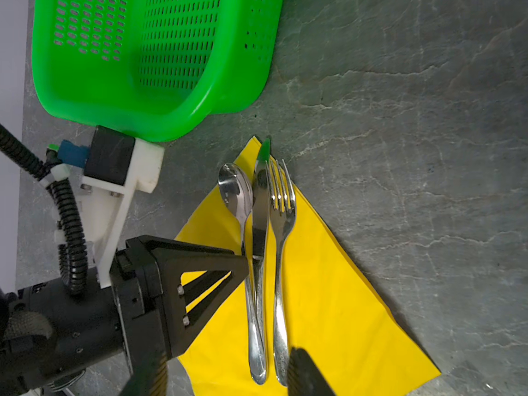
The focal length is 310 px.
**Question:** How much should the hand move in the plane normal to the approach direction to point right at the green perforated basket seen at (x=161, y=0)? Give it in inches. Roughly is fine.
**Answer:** 3 in left / 4 in up

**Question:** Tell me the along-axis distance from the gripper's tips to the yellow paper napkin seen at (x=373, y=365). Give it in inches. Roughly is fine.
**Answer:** 3 in

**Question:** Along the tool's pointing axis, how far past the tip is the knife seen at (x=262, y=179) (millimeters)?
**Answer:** 172 mm

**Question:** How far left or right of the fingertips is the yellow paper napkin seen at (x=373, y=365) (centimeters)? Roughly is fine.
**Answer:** 10 cm right

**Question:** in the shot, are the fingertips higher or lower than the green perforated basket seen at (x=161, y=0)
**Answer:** Lower

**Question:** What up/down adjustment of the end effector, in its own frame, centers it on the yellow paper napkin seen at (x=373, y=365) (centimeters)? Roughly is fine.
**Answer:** 10 cm down

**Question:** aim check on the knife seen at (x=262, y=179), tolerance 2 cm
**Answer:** No

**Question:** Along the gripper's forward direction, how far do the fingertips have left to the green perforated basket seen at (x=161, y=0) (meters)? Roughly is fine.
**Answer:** 0.32 m

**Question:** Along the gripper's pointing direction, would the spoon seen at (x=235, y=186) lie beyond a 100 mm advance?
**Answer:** Yes

